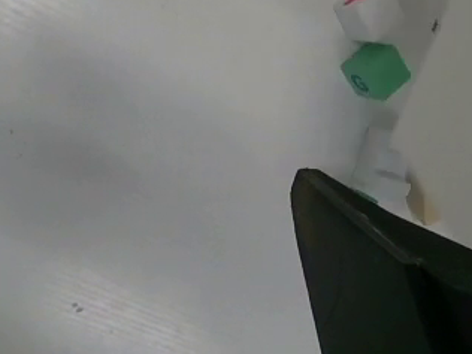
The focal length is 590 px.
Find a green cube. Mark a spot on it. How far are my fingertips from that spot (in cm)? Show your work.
Where the fingertips would meet: at (129, 177), depth ≈ 14.9 cm
Green cube: at (378, 72), depth ≈ 40.4 cm
Ahead = object depth - fingertip depth = 40.4 - 14.9 = 25.5 cm
Right of the fingertips ≈ 16.1 cm
Down from the fingertips ≈ -4.4 cm
Straight-line distance = √(ahead² + right² + down²) = √(25.5² + 16.1² + (-4.4)²) = 30.5 cm
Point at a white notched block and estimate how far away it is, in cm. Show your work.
Location: (368, 12)
Edges: (344, 27), (396, 1)
Size in pixels = √((396 - 344)² + (27 - 1)²) = 58 px
Physical size ≈ 3.8 cm
Depth = focal length · physical size / size in pixels = 590 · 3.8 / 58 = 38.7 cm
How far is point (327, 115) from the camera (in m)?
0.432
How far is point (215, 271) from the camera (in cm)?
42.8
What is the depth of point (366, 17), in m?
0.394
